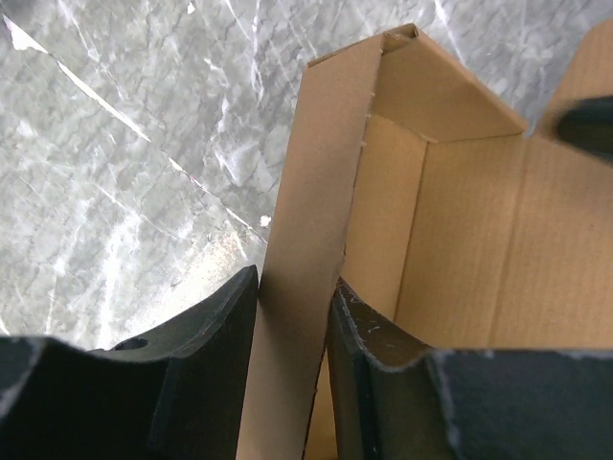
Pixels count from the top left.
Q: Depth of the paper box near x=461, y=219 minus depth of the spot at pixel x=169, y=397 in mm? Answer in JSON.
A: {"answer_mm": 130}
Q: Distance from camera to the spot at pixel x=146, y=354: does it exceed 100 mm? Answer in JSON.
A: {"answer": false}
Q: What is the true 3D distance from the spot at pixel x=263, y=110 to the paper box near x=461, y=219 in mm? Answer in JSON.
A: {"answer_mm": 118}
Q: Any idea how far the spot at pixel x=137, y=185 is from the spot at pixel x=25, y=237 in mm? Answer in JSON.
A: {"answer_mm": 65}
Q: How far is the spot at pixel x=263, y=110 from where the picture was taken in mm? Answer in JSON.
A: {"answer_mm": 203}
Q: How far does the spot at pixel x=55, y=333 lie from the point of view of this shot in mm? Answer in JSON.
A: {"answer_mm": 198}
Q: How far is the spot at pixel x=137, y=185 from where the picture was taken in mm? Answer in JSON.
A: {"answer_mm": 200}
